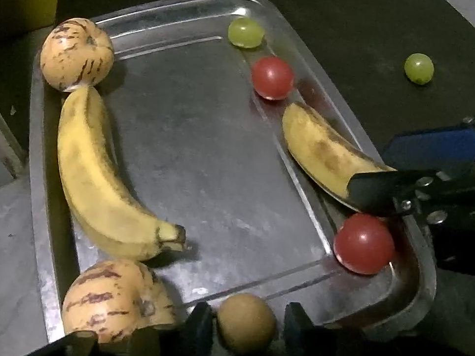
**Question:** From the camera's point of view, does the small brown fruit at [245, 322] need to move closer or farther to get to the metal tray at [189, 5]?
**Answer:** Farther.

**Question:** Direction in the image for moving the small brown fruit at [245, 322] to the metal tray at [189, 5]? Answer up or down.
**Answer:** Up.

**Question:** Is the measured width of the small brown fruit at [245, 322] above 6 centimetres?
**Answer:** No.

